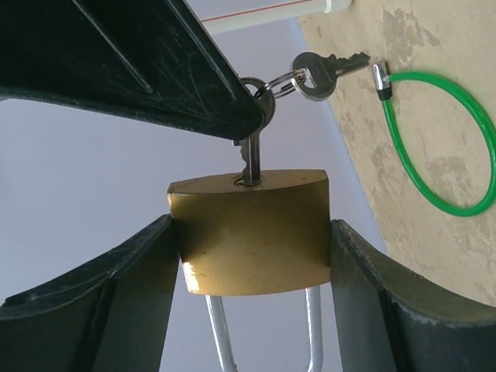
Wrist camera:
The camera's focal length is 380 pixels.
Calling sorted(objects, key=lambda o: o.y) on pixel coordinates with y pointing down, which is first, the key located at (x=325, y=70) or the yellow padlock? the key
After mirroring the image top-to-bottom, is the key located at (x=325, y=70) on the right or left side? right
